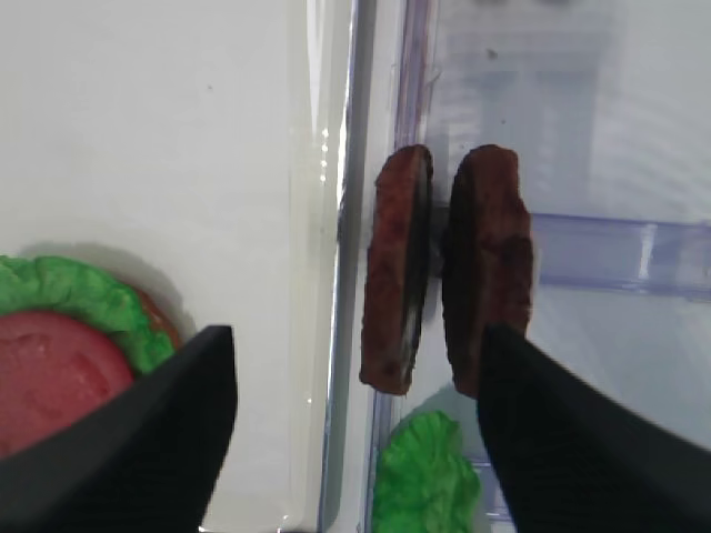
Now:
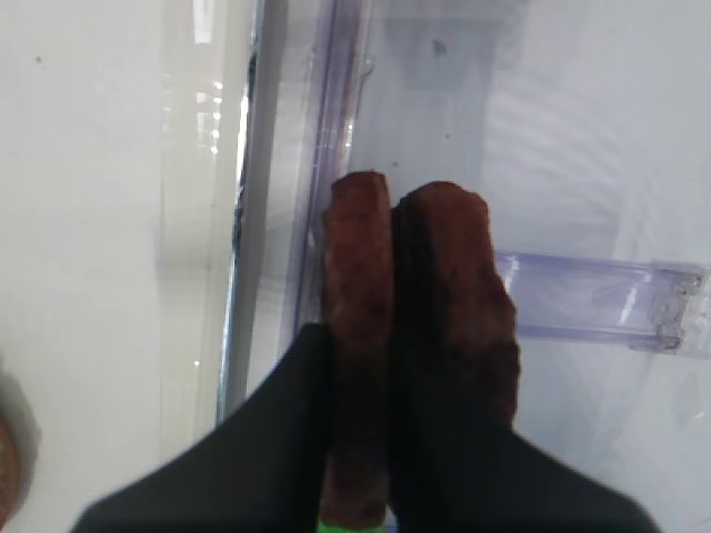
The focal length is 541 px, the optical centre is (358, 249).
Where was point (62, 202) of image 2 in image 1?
[224, 188]
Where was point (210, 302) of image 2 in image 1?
[324, 260]
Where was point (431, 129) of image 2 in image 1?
[488, 118]
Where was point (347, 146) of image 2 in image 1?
[422, 136]
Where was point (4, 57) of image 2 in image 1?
[189, 90]
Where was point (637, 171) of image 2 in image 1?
[674, 141]
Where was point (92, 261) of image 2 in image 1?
[243, 230]
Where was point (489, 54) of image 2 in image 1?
[532, 56]
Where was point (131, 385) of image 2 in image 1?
[269, 325]
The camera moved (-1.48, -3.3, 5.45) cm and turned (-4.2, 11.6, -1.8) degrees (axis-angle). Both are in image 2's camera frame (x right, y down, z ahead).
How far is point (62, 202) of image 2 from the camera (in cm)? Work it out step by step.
Match in image 1: (224, 188)
Lens distortion: small
Corrected for the turn = (224, 188) rotated by (4.2, -11.6, 1.8) degrees = (100, 135)
Shift in y = 135 - 202 = -67 px
Pixels from centre = 135 - 249 = -114 px
Depth = (focal length * move down - pixels from centre * move ahead) / shift = (541 * (-3.3) - (-114) * 5.45) / (-67) = (-1785.3 - (-621.3)) / (-67) = -1164 / (-67) = 17.4 cm
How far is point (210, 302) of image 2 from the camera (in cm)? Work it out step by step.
Match in image 1: (324, 260)
Lens distortion: small
Corrected for the turn = (324, 260) rotated by (4.2, -11.6, 1.8) degrees = (211, 217)
Shift in y = 217 - 302 = -85 px
Pixels from centre = 217 - 249 = -32 px
Depth = (focal length * move down - pixels from centre * move ahead) / shift = (541 * (-3.3) - (-32) * 5.45) / (-85) = (-1785.3 - (-174.4)) / (-85) = -1610.9 / (-85) = 19.0 cm
